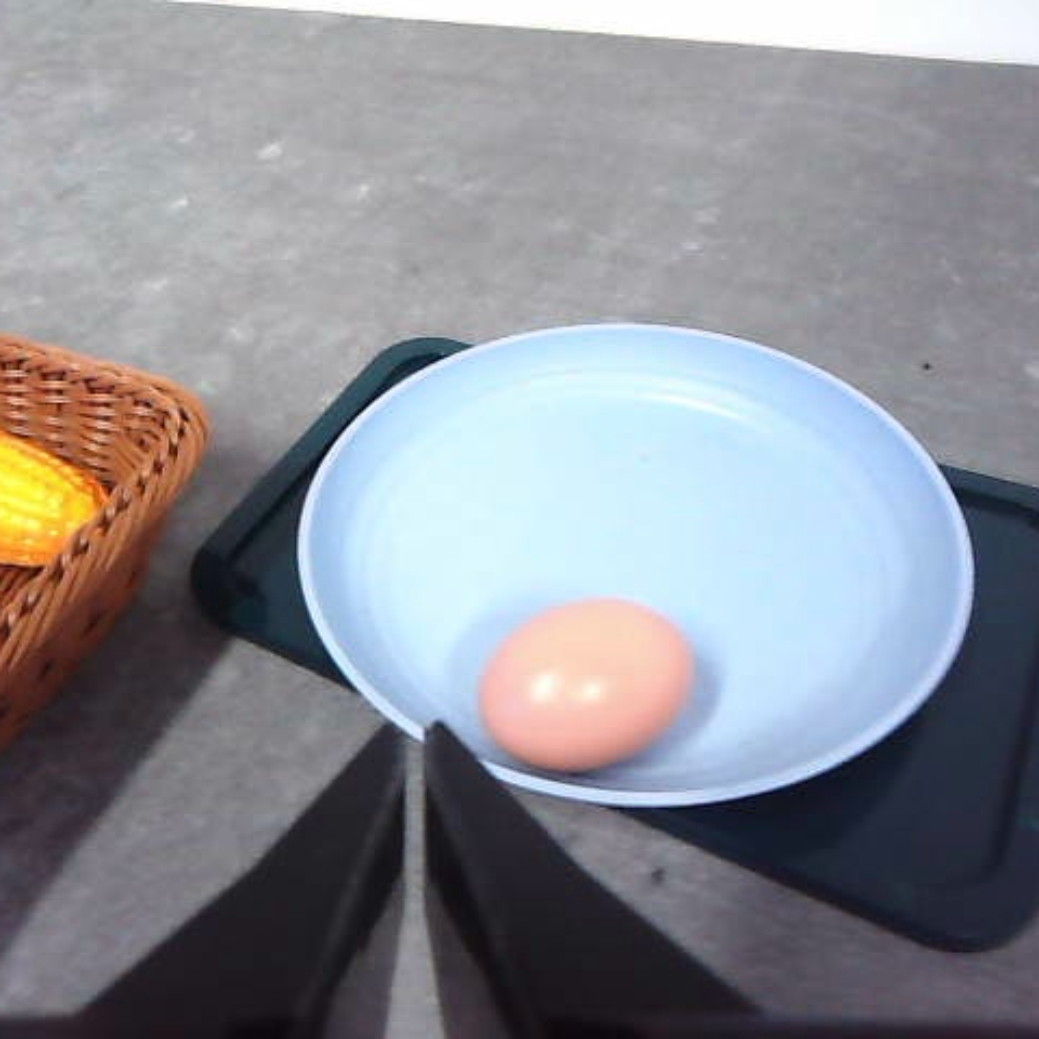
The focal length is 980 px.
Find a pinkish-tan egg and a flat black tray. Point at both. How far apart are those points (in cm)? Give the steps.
Pinkish-tan egg: at (585, 685), depth ≈ 24.7 cm
Flat black tray: at (975, 823), depth ≈ 25.2 cm
Difference across the image ≈ 10.6 cm
Depth difference = 25.2 - 24.7 = 0.5 cm
Distance = √(difference across the image² + depth difference²) = √(10.6² + 0.5²) = 10.6 cm
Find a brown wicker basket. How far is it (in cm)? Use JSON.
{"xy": [109, 410], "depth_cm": 33.4}
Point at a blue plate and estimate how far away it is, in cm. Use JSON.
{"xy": [674, 457], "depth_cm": 34.8}
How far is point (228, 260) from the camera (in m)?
0.496
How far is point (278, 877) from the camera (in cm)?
8.4
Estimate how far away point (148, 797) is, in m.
0.287
